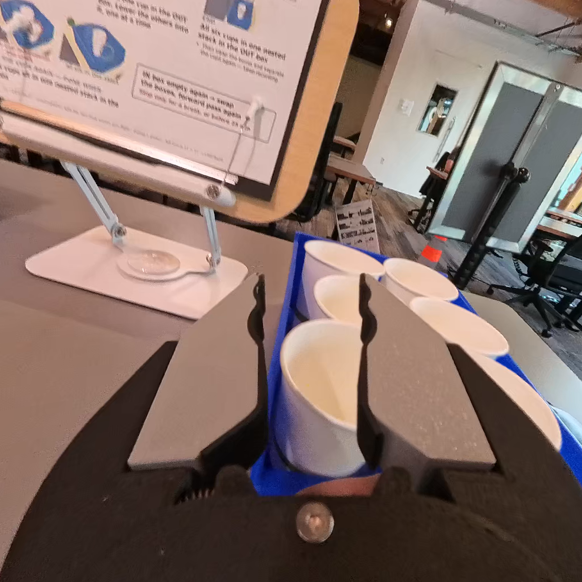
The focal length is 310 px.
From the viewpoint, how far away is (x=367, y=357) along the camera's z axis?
0.086 meters

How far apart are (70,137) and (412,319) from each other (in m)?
0.345

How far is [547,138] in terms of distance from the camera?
584mm

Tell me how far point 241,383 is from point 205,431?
15 millimetres

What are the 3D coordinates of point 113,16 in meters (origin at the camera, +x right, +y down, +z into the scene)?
(-0.151, -0.234, 0.295)

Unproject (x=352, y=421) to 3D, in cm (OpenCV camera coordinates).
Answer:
(3.9, 8.2, 18.9)

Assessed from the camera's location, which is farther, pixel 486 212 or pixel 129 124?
pixel 486 212

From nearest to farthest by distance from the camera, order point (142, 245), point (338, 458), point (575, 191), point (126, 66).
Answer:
point (338, 458) < point (126, 66) < point (142, 245) < point (575, 191)

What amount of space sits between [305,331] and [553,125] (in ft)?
2.276

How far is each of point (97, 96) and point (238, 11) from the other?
145mm

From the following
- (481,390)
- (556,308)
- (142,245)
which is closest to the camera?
(481,390)

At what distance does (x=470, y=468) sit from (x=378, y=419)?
2.0 centimetres

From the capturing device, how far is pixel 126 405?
0.075m

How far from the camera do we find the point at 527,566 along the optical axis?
0.134 feet

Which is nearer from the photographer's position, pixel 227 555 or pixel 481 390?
pixel 227 555

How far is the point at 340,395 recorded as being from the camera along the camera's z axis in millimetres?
205

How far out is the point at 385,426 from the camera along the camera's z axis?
0.066m

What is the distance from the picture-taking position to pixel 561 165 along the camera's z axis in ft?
1.988

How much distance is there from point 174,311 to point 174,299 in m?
0.025

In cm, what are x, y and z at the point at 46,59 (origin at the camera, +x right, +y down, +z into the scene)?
(-21.2, -20.0, 30.3)

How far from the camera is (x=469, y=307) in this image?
13.43 inches

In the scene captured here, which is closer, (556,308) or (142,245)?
(142,245)

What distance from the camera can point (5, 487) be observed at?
0.640ft
